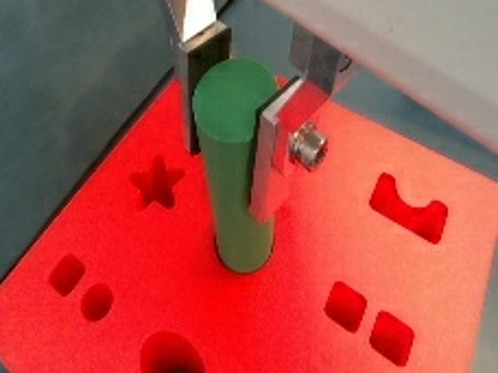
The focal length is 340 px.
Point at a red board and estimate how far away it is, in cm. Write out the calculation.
Location: (348, 356)
Edge pixels: (19, 265), (470, 356)
Apparent size = √((470 − 19)² + (356 − 265)²) = 460 px
Physical size ≈ 24.8 cm
Distance = focal length × physical size / apparent size = 340 × 24.8 / 460 = 18.3 cm
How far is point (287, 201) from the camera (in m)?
0.215
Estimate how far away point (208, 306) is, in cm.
18.7
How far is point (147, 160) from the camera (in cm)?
23.4
